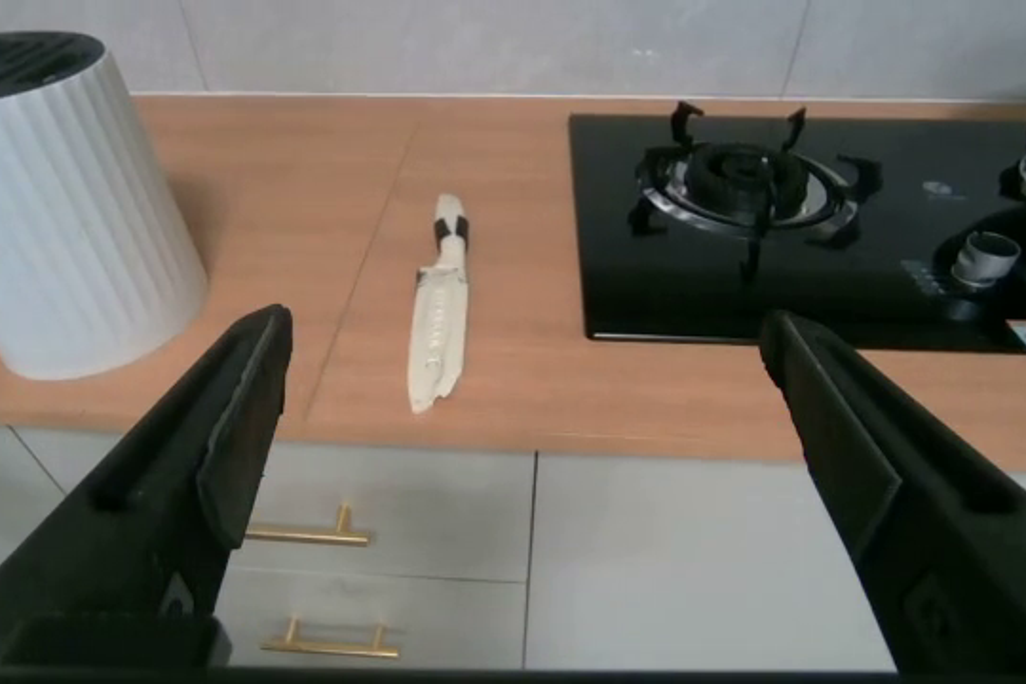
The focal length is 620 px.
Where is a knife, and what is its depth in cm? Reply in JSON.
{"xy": [437, 327], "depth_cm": 46.3}
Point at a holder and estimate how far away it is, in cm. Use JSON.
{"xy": [37, 206], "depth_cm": 37.4}
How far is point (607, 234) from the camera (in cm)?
56.6
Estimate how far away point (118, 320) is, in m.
0.444
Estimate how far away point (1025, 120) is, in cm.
74.3
